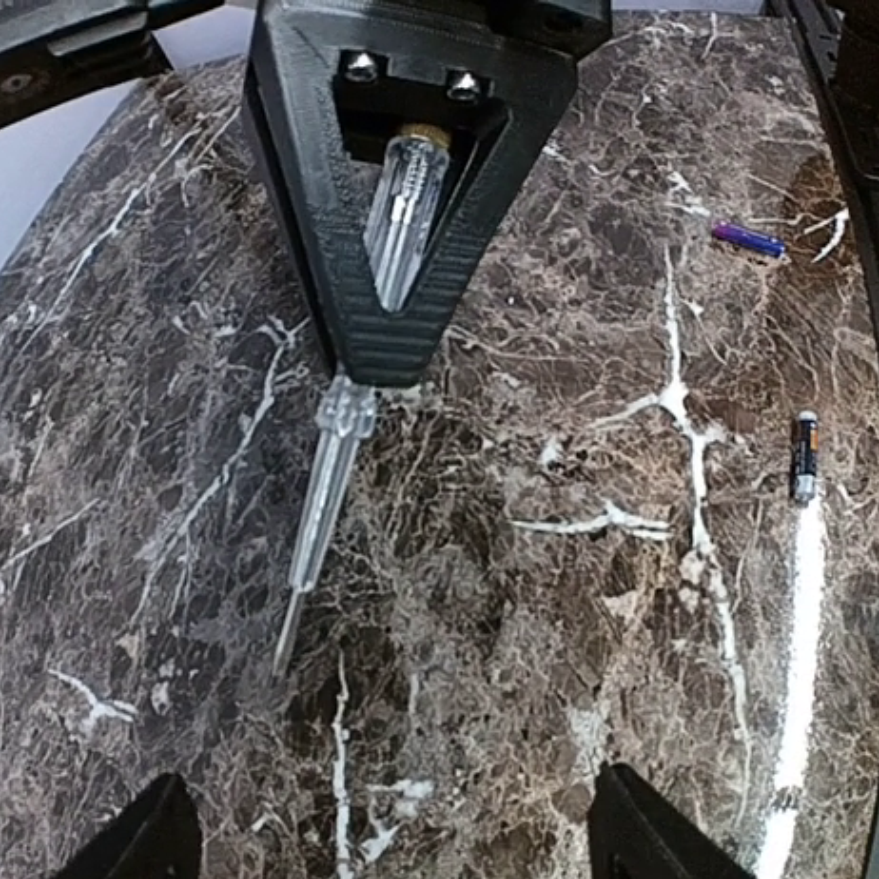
fingertips to the left of the dark battery @ (803, 476)? Write 1 for yes and 0 for no.
1

Image question: is the dark battery @ (803, 476) up or down from the blue-purple battery @ (731, 233)?
Down

Please indicate whether the blue-purple battery @ (731, 233) is to the left or right of the robot's gripper in the image.
Right

